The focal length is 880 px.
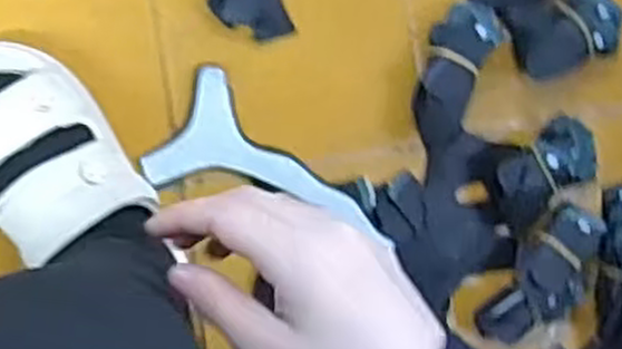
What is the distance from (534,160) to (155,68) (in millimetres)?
297

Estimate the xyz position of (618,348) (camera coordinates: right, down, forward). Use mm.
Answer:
(235, 132, 731)

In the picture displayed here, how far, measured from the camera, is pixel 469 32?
67.0 cm

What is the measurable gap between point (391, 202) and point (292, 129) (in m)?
0.10

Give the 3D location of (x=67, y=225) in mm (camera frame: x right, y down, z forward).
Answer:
(-158, 33, 558)

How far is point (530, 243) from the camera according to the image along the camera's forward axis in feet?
2.33

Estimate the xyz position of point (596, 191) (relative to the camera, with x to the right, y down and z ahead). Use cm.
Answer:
(22.6, 1.1, 74.1)

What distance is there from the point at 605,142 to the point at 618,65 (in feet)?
0.21

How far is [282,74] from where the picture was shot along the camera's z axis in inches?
26.40

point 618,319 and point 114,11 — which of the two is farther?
point 618,319

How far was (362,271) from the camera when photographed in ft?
1.13

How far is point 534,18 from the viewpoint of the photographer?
70.3cm

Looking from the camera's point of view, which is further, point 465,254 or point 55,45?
point 465,254

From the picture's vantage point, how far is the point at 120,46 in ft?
2.10

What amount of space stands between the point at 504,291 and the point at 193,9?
1.066 ft

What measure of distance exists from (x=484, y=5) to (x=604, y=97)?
0.417ft

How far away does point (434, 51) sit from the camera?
2.229ft

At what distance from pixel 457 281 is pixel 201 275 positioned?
0.39m

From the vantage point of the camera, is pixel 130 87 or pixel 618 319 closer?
pixel 130 87

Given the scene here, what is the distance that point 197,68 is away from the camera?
0.66m

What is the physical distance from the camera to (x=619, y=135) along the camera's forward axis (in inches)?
29.41
